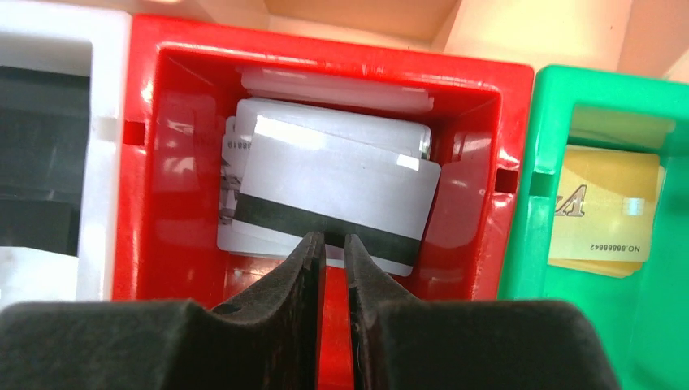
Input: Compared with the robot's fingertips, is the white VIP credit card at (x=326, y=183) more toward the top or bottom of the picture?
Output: Top
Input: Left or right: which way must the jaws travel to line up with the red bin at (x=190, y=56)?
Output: Left
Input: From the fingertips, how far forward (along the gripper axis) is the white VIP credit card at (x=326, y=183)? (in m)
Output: Roughly 0.026 metres
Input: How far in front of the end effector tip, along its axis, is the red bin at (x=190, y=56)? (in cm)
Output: Roughly 1.8 centimetres
